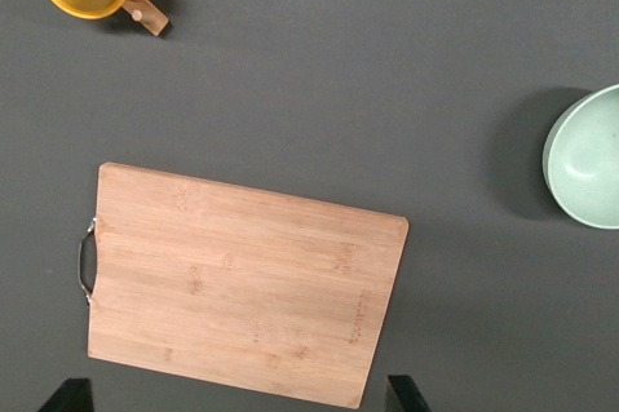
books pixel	Books not visible.
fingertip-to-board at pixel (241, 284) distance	39.2 centimetres.
